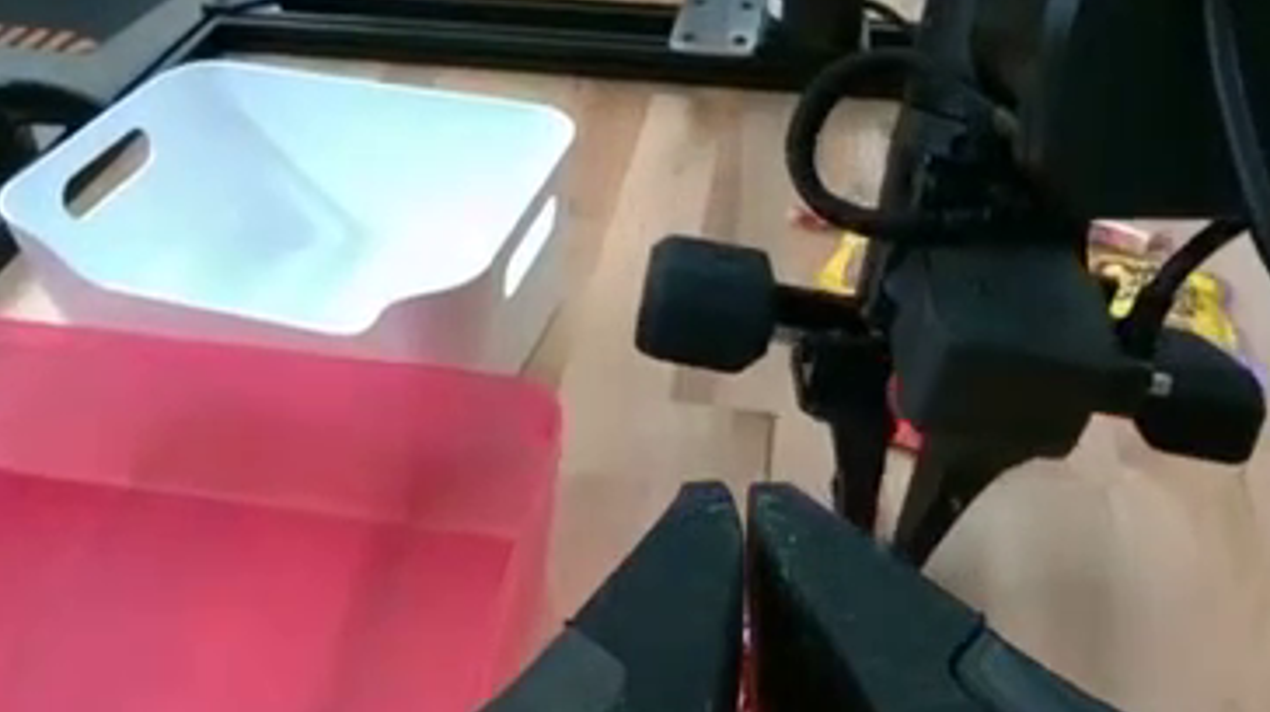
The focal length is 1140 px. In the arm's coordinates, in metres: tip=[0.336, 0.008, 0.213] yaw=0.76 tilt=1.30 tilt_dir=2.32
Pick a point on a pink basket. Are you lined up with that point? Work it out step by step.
Pink basket: pixel (40, 581)
Going straight down, the gripper lands: below the image
Gap right in the image ≈ -0.210 m
Gap up in the image ≈ 0.183 m
Image right, in the arm's axes = (cos(yaw), sin(yaw)) = (cos(0.76), sin(0.76)) = (0.725, 0.689)
Image up, in the arm's axes = (-sin(yaw), cos(yaw)) = (-0.689, 0.725)
Move = gap right × image right + gap up × image up = -0.210 × (0.725, 0.689) + 0.183 × (-0.689, 0.725) = (-0.278, -0.012) m
Target = tip + move = (0.336, 0.008) + (-0.278, -0.012) = (0.058, -0.004) m
Length of the move = √((-0.278)² + (-0.012)²) = 0.278 m
Lined up (within 0.02 m)? 0.278 ≥ 0.02, so no
